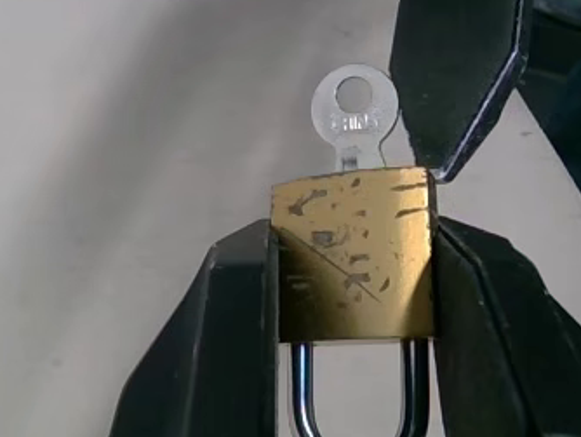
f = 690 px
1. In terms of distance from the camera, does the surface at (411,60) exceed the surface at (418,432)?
yep
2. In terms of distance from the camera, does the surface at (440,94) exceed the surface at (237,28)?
nope
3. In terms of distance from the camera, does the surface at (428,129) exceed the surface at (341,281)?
yep
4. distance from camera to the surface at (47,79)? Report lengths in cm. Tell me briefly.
Along the camera's viewing axis, the surface at (47,79) is 26.8 centimeters out.
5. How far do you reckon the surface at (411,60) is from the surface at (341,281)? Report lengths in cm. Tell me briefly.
Between the surface at (411,60) and the surface at (341,281), the distance is 5.8 centimeters.
